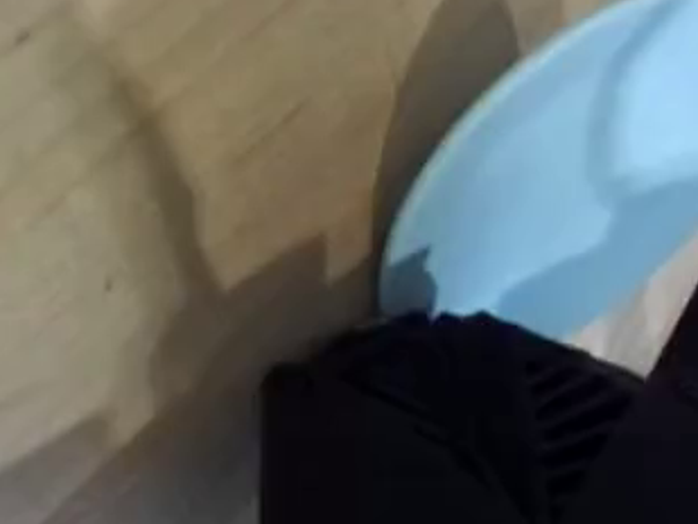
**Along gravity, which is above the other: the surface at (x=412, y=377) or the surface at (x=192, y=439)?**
the surface at (x=412, y=377)

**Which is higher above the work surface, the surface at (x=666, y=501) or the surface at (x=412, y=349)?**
the surface at (x=666, y=501)

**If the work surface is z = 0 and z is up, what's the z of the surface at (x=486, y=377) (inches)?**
1.8 inches

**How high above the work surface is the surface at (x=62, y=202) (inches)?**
0.0 inches

